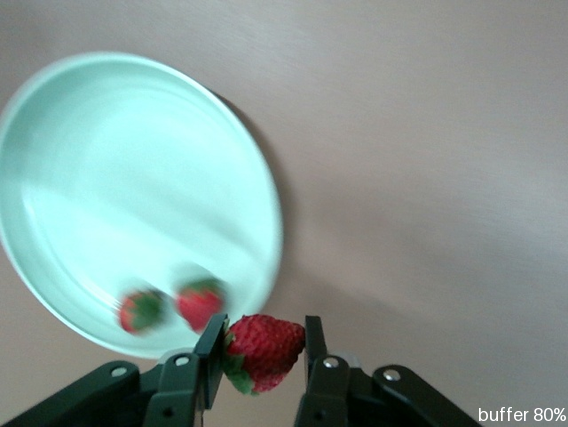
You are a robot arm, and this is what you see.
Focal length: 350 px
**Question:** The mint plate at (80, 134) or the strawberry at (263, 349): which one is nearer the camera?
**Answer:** the strawberry

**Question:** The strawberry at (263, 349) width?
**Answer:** 2.9 cm

